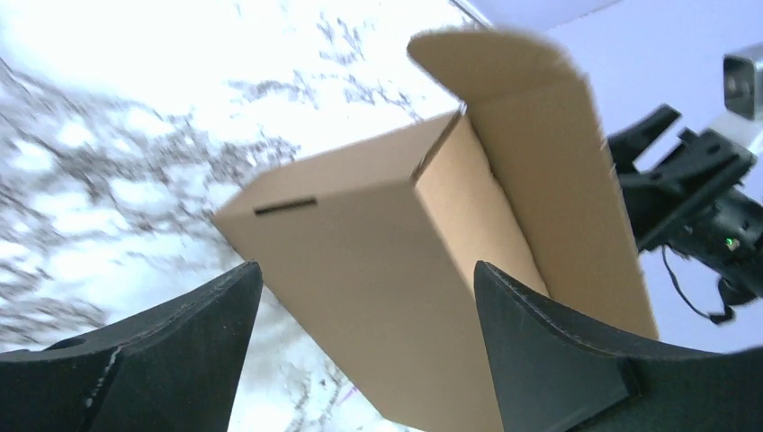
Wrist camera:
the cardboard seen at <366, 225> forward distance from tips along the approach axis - 0.040 m.
